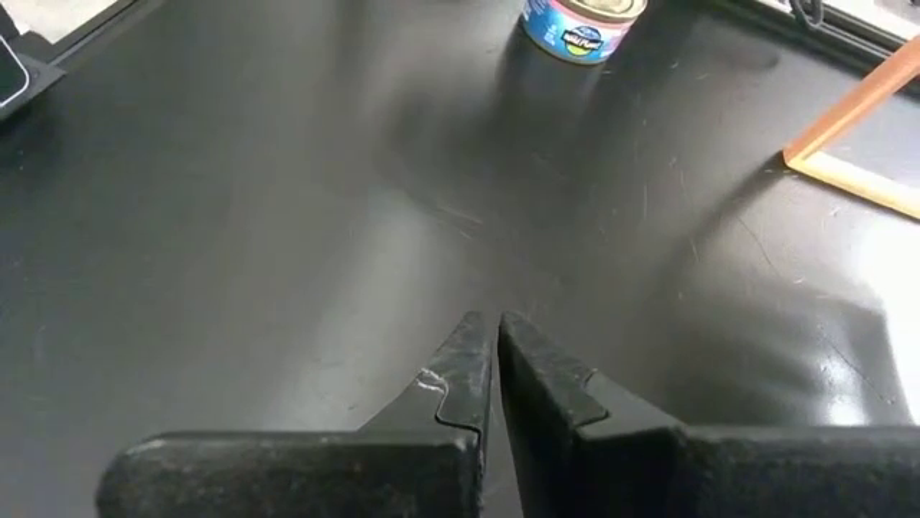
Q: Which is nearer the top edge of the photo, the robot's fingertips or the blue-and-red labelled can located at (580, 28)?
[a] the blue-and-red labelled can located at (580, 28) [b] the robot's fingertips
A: [a]
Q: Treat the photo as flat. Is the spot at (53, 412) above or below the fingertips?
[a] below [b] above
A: [a]
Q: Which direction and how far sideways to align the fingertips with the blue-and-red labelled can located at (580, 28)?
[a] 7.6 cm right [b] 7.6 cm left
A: [a]
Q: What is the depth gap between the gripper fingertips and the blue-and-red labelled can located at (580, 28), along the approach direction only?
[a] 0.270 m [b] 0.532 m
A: [a]
